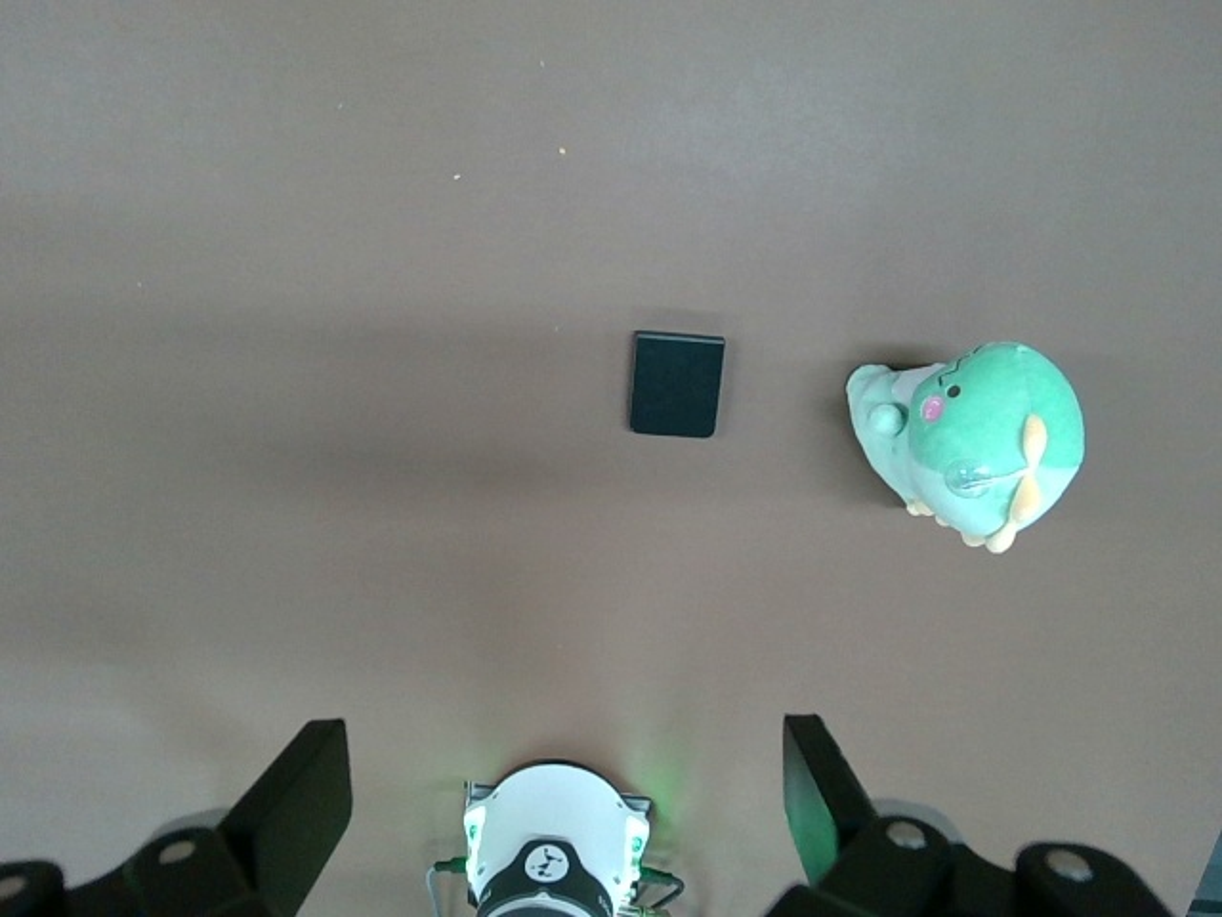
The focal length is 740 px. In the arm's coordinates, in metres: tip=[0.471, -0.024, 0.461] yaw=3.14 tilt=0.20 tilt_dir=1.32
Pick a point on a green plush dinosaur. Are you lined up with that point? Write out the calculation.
Green plush dinosaur: at (972, 440)
Going straight down, the gripper lands at: (623, 362)
Offset right in the image ~ 0.218 m
Offset up in the image ~ -0.019 m
Image right, in the arm's axes = (cos(yaw), sin(yaw)) = (cos(3.14), sin(3.14)) = (-1.000, 0.002)
Image up, in the arm's axes = (-sin(yaw), cos(yaw)) = (-0.002, -1.000)
Move = offset right * image right + offset up * image up = 0.218 * (-1.000, 0.002) + (-0.019) * (-0.002, -1.000) = (-0.218, 0.019) m
Target = tip + move = (0.471, -0.024) + (-0.218, 0.019) = (0.253, -0.005) m
Distance to move = sqrt((-0.218)**2 + 0.019**2) = 0.219 m
Lined up (within 0.02 m)? 0.219 >= 0.02, so no
